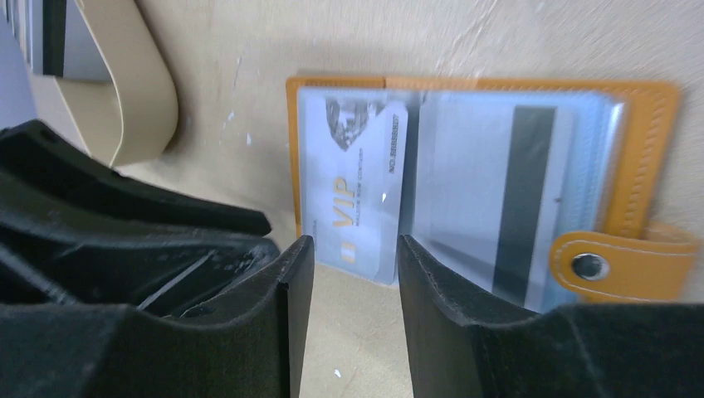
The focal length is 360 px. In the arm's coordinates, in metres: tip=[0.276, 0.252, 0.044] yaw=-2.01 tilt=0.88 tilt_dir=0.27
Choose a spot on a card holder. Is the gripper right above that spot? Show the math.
Card holder: at (637, 256)
Where the gripper would land: (385, 227)
Error right in the picture ~ 0.092 m
Error up in the picture ~ 0.010 m (as if seen from straight overhead; perspective puts the point's pixel below the landing spot)
Picture right, in the arm's axes = (cos(yaw), sin(yaw)) = (cos(-2.01), sin(-2.01)) = (-0.425, -0.905)
Picture up, in the arm's axes = (-sin(yaw), cos(yaw)) = (0.905, -0.425)
Move = error right * picture right + error up * picture up = 0.092 * (-0.425, -0.905) + 0.010 * (0.905, -0.425) = (-0.030, -0.088) m
Target = tip + move = (0.276, 0.252) + (-0.030, -0.088) = (0.246, 0.164) m
Distance to move = sqrt((-0.030)**2 + (-0.088)**2) = 0.093 m
Lined up (within 0.02 m)? 0.093 >= 0.02, so no
